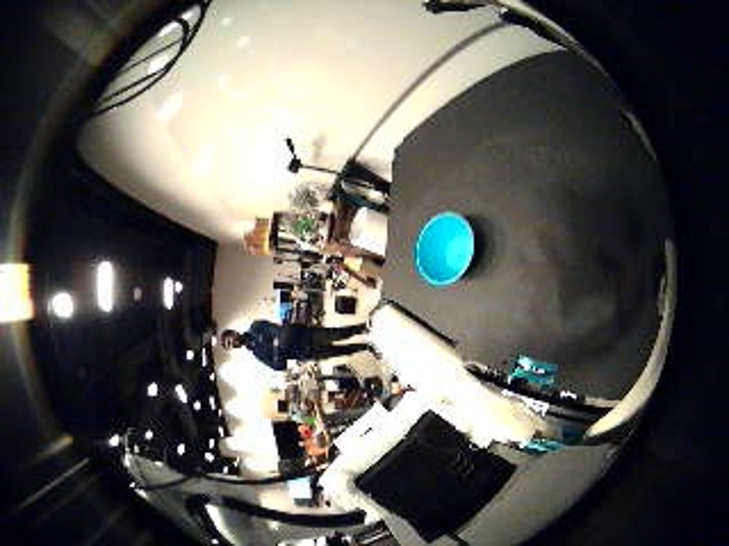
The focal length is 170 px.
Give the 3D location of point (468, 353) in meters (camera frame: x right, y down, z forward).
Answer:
(0.268, 0.207, 0.359)

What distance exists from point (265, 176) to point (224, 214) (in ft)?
4.969

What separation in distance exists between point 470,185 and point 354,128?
664mm

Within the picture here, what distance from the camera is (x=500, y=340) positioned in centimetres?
29.5

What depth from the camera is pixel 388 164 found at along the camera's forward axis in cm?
101.8

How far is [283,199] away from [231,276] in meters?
4.282

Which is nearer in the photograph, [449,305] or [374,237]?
[449,305]

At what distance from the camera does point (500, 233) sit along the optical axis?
1.083 ft

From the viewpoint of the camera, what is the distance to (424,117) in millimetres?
601

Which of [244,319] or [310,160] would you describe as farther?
[244,319]

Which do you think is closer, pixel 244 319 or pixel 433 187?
pixel 433 187

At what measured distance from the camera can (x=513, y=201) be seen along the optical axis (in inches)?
11.67

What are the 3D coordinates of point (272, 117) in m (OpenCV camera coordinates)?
(-0.430, -0.763, 0.645)

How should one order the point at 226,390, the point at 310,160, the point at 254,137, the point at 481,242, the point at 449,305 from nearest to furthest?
the point at 481,242 < the point at 449,305 < the point at 254,137 < the point at 310,160 < the point at 226,390

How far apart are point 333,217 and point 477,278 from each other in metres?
1.248

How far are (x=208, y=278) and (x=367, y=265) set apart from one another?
16.308ft

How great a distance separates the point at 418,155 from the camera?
2.111ft

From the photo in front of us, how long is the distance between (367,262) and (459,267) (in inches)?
63.08

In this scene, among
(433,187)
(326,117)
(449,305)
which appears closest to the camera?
(449,305)

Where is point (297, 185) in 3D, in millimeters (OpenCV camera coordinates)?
(-508, -699, 1355)

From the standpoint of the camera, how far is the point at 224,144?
791 mm

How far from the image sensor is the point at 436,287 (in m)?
0.496

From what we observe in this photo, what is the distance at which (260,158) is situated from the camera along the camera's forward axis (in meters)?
0.987
